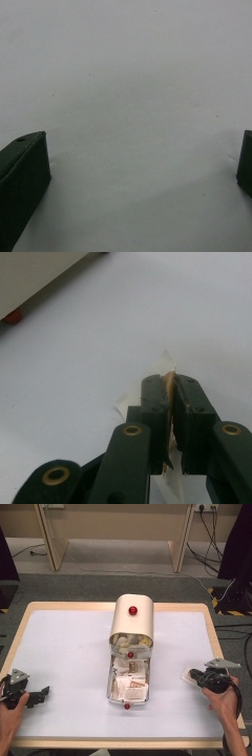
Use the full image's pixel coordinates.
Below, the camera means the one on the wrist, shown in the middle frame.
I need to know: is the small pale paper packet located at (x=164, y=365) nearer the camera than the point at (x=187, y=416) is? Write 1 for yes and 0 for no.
0

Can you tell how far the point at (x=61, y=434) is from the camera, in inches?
Estimated at 5.4 inches.

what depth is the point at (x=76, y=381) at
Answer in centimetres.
Estimated at 15.6 centimetres.

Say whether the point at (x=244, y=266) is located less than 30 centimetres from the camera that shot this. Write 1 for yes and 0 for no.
1

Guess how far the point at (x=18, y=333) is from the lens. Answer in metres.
About 0.189 metres.

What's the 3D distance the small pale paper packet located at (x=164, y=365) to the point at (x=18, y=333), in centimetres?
Best guess: 12.0 centimetres.

